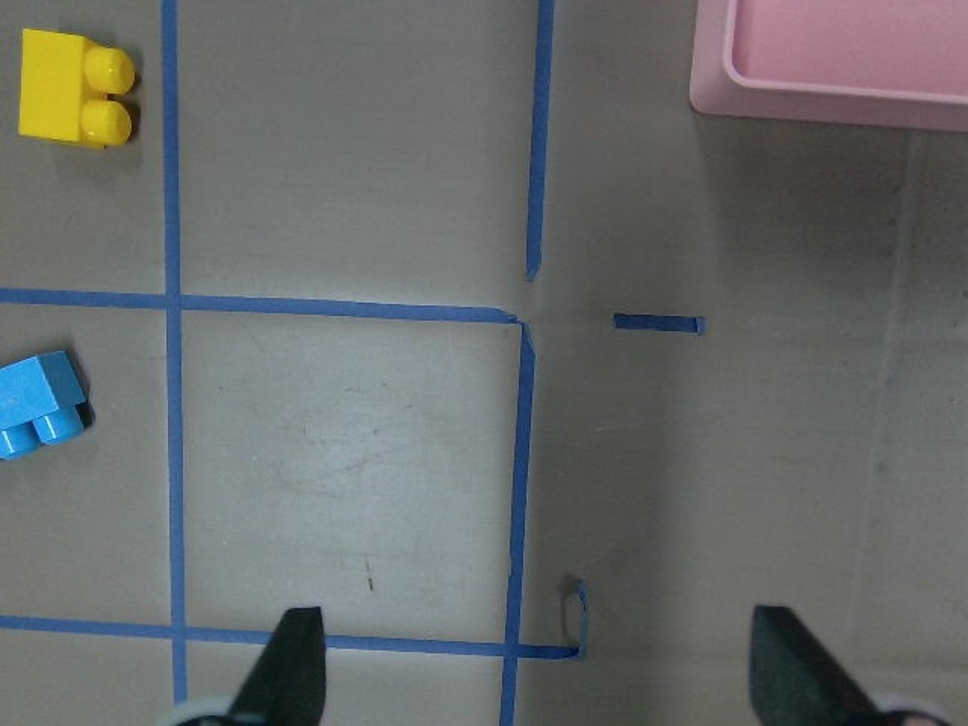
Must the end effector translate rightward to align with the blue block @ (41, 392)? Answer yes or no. no
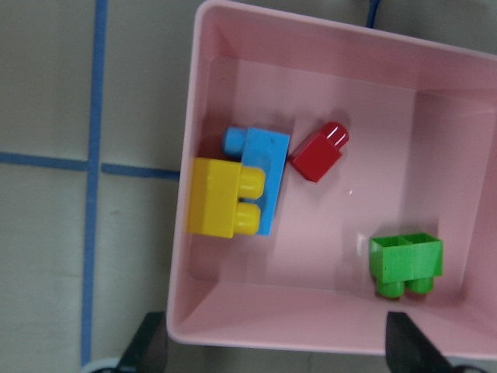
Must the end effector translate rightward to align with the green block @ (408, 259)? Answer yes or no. yes
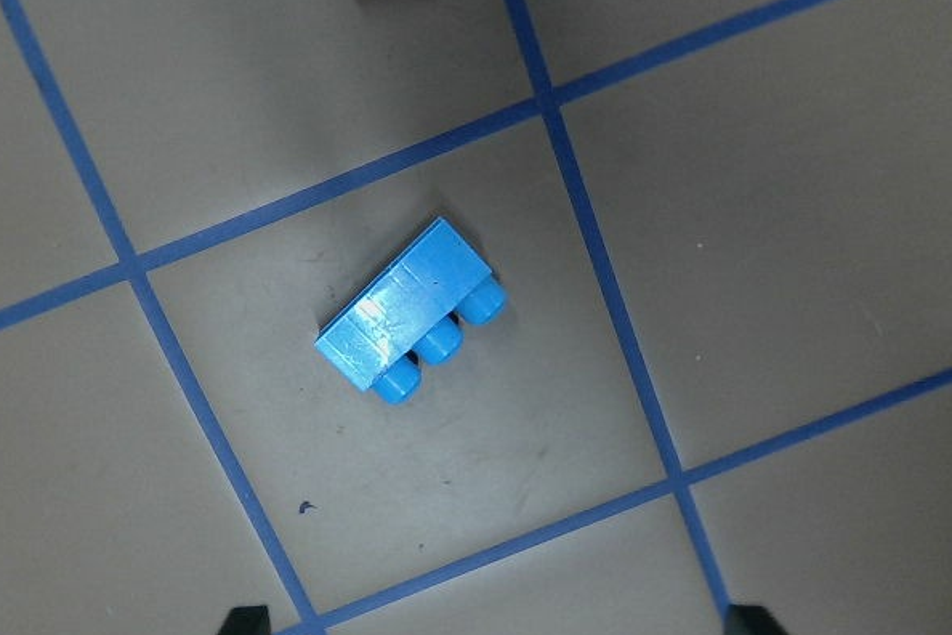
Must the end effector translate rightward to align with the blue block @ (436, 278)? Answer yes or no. no
